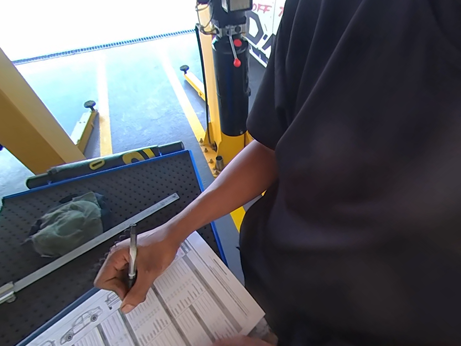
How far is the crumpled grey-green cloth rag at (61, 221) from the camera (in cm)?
47.6
